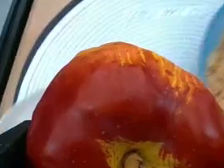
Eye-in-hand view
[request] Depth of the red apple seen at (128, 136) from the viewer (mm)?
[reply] roughly 75mm
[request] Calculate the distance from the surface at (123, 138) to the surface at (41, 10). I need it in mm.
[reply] roughly 295mm
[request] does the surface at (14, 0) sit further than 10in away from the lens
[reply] yes
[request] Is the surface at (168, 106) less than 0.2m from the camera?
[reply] yes
